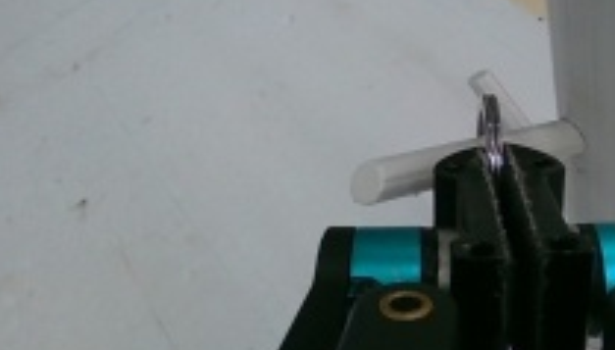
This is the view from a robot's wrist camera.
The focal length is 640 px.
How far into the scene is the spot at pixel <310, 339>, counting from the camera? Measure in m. 0.081
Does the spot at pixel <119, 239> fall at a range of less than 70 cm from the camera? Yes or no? Yes.
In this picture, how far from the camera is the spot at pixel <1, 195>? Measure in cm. 39.3
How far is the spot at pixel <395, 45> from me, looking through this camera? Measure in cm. 35.4
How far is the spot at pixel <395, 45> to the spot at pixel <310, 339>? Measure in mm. 293
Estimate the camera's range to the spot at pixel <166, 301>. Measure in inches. 12.2
